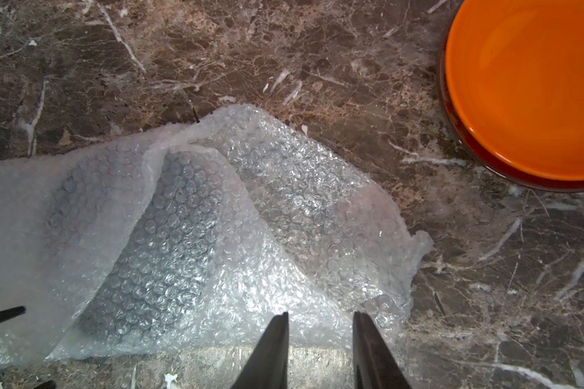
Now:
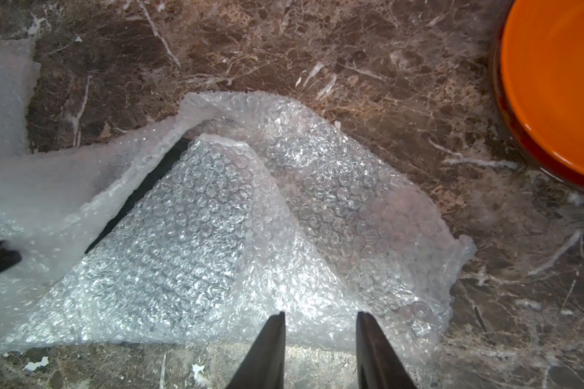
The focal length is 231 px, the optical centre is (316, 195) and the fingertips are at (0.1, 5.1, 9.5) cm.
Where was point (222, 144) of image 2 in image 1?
[192, 150]
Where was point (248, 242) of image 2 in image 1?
[218, 247]
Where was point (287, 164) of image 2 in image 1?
[255, 168]
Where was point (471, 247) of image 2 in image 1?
[427, 241]
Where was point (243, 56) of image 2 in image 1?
[210, 63]
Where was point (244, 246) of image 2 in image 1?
[214, 250]
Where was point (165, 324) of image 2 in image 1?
[133, 335]
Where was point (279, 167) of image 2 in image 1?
[247, 171]
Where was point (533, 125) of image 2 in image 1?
[474, 126]
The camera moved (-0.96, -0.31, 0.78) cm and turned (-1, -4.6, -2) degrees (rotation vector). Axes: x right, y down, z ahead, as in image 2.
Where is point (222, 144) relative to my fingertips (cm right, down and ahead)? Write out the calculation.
In image 1: (192, 150)
Lens distortion: small
Without the rotation = (192, 150) rotated by (1, 4.6, 2) degrees = (216, 144)
Shift in x = 216 - 222 = -6 px, too small to triangulate
Depth ~ 17.8 cm
Right of the camera ~ -7.3 cm
Down from the camera ~ -3.7 cm
Offset = (right, down, depth) - fingertips = (-7.3, -3.7, 17.8) - (0.1, 5.1, 9.5) = (-7.4, -8.8, 8.3) cm
Would closing now pinch that exact spot? no
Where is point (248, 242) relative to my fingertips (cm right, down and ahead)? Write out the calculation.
In image 1: (218, 247)
Lens distortion: small
Without the rotation = (218, 247) rotated by (1, 4.6, 2) degrees = (238, 238)
Shift in x = 238 - 248 = -10 px
Pixels from centre = 238 - 316 = -78 px
Depth = (focal length * move right - pixels from centre * move ahead) / shift = (231 * (-0.96) - (-78) * 0.78) / (-10) = (-221.76 - (-60.84)) / (-10) = -160.92 / (-10) = 16.1 cm
Right of the camera ~ -4.8 cm
Down from the camera ~ 3.0 cm
Offset = (right, down, depth) - fingertips = (-4.8, 3.0, 16.1) - (0.1, 5.1, 9.5) = (-4.9, -2.1, 6.6) cm
Would closing now pinch that exact spot? no
